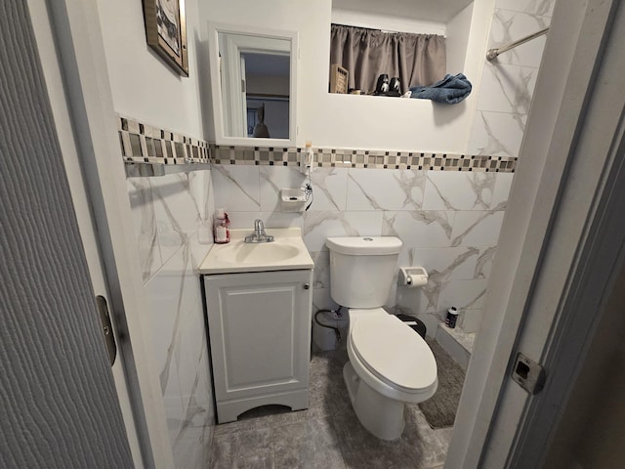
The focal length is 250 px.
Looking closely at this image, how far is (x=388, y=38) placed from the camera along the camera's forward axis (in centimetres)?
154

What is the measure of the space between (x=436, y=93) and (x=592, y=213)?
144 cm

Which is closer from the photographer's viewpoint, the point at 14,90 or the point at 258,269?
the point at 14,90

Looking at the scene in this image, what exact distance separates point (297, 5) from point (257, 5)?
20cm

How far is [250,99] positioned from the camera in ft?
4.51

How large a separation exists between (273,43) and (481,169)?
1.48 m

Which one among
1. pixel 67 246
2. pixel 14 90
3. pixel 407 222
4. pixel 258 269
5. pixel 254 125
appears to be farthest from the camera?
pixel 407 222

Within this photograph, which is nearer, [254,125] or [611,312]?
[611,312]

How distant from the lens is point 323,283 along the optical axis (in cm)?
171

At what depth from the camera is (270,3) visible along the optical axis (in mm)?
1275

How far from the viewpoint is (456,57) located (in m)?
1.54

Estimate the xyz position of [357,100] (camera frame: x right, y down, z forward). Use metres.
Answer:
(0.27, -0.79, 1.48)

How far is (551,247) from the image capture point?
38cm

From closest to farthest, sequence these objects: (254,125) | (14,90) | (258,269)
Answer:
1. (14,90)
2. (258,269)
3. (254,125)

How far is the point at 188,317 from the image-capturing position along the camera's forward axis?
0.89m

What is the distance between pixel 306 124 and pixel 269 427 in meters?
1.65

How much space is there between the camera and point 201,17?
4.12 feet

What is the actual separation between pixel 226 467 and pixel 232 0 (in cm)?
219

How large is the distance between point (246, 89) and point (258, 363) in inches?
56.4

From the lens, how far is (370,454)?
3.84 feet

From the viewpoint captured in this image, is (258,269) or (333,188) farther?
(333,188)

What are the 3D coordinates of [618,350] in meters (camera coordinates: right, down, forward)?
(0.54, 0.20, 0.44)

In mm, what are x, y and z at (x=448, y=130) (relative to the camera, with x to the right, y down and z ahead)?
(856, -653, 1586)
